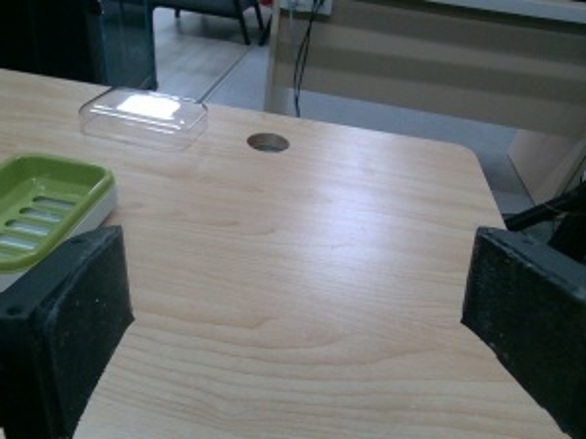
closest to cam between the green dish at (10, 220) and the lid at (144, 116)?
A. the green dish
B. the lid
A. the green dish
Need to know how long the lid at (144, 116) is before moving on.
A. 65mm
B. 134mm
B. 134mm
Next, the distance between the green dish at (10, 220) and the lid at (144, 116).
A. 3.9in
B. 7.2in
B. 7.2in
